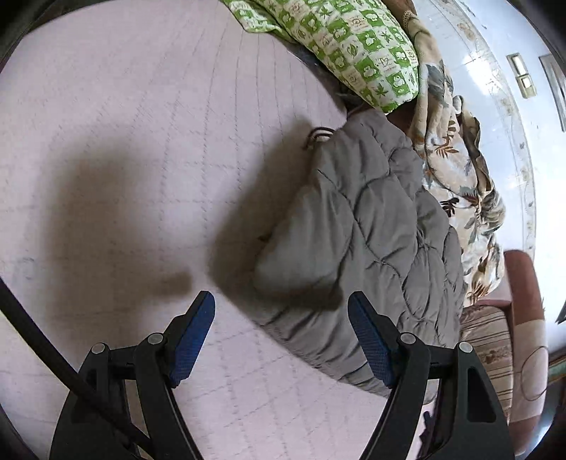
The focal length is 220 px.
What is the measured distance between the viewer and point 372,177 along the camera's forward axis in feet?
0.55

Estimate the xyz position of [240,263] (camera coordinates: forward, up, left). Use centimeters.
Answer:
(16.9, -2.1, 3.2)

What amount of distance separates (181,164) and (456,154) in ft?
2.08

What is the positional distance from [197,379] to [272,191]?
0.585ft

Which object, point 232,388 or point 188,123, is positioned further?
point 188,123

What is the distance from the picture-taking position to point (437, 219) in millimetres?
240

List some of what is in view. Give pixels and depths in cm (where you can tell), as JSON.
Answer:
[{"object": "blanket", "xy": [457, 170], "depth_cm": 42.0}, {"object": "folded jacket", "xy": [368, 226]}, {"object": "bedcover", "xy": [140, 141], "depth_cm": 13.4}]

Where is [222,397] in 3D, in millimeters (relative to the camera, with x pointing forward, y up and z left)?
(125, -119, 44)

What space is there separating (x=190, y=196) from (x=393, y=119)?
46.9cm

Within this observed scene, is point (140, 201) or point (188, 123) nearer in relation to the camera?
point (140, 201)

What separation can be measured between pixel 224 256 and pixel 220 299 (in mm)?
33

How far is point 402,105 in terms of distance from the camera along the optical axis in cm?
36.3

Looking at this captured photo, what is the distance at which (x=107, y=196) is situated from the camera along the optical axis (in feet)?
0.36

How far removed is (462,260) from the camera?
1.659 ft

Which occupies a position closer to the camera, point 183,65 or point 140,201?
point 140,201

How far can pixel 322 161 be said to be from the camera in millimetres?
157

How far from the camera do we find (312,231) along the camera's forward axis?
0.13 metres

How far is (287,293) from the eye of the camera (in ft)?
0.44
